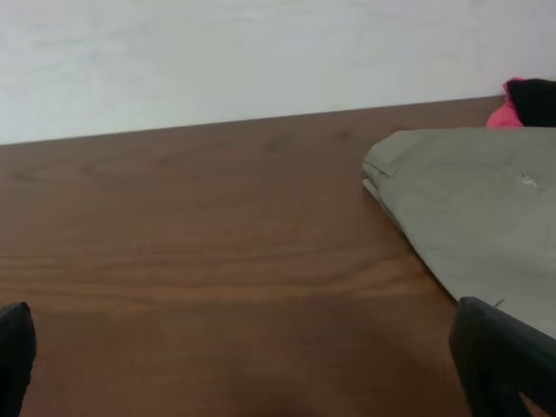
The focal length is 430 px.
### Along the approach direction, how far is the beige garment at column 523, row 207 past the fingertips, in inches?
8.2 inches along the approach axis.

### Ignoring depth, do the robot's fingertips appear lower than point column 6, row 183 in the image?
Yes.

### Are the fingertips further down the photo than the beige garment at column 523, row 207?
Yes.

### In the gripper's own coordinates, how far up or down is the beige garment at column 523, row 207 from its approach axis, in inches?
The gripper should go 3.1 inches down.

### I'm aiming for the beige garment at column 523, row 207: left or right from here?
My answer: right.

